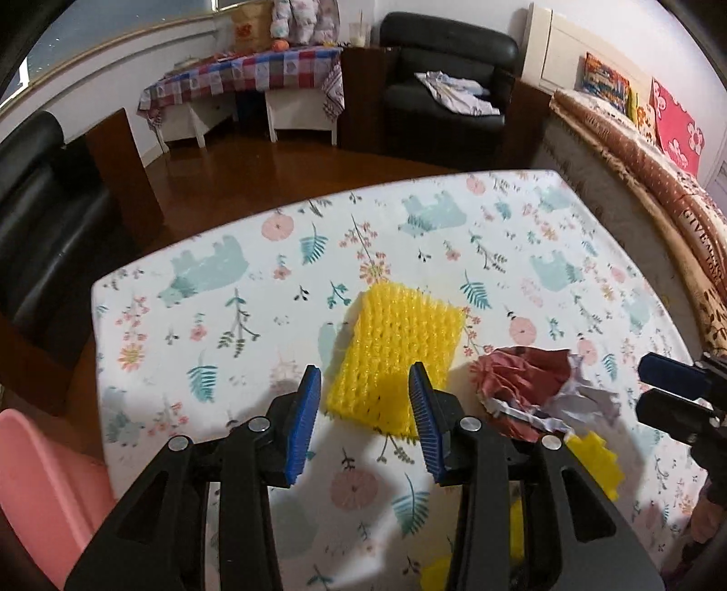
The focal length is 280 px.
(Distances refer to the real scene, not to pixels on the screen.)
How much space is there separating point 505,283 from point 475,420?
13.6 cm

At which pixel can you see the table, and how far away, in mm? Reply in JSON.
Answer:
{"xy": [218, 318], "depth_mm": 153}

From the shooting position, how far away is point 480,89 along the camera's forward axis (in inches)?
40.04

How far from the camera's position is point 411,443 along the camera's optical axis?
12.5cm

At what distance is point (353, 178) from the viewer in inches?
43.65

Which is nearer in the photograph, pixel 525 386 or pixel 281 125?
pixel 525 386

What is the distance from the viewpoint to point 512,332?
0.534ft

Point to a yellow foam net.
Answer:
[400,350]

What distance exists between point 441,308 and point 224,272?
0.458ft

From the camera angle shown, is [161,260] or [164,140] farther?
[164,140]

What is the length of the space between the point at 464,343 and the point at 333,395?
0.082m

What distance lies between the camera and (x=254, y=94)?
1.424m

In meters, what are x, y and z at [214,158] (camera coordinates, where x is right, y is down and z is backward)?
(-0.828, -0.778, -1.242)

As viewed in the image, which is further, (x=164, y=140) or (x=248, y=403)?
(x=164, y=140)

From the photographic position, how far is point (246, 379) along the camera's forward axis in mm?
137

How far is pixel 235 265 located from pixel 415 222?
0.136 meters

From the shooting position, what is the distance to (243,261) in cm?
17.4

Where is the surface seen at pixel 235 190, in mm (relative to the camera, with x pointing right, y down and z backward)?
(-561, -474, -1055)

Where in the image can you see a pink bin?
(41, 491)

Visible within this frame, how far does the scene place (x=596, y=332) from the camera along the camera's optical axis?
16.5 centimetres
